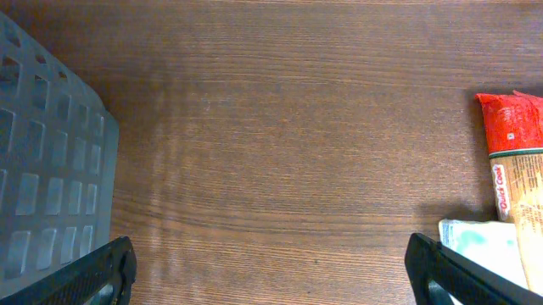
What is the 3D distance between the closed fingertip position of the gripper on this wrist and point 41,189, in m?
0.192

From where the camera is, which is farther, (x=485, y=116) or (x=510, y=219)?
(x=485, y=116)

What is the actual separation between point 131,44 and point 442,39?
0.371 m

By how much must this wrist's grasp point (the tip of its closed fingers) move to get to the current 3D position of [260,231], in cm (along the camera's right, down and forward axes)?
(-1.1, 4.6, 18.4)

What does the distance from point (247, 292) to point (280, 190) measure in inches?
4.13

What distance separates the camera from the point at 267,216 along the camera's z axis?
0.925 feet

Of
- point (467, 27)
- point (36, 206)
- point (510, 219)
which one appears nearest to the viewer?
point (36, 206)

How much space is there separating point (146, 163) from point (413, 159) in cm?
28.6

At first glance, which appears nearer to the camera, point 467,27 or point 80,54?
point 467,27

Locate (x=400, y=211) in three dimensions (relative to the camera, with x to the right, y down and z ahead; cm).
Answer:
(12.7, 5.8, 27.3)

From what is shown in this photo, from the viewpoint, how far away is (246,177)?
0.292 m

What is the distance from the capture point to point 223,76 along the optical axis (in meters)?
0.321

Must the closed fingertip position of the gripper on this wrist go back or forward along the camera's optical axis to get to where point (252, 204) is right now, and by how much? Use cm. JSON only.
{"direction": "forward", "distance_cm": 19.0}

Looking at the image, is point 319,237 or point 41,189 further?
point 319,237

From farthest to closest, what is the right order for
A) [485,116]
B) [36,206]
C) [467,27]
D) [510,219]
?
[467,27] > [485,116] > [510,219] > [36,206]

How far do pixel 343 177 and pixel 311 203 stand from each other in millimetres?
42

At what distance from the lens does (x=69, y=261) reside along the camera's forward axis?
225 millimetres

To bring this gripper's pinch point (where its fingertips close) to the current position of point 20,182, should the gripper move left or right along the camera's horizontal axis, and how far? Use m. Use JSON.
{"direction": "left", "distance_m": 0.163}

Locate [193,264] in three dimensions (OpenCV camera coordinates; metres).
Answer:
(-0.079, 0.113, 0.277)

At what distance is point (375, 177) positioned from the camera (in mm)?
283

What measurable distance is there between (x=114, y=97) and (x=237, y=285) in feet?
0.843

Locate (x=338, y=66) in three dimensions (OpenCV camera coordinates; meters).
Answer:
(0.076, -0.099, 0.314)

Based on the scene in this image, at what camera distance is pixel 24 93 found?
0.598 feet

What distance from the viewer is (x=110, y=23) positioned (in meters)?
0.351

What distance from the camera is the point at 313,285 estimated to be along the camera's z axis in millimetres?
265

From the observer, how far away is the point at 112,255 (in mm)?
84

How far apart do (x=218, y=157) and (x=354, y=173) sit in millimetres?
145
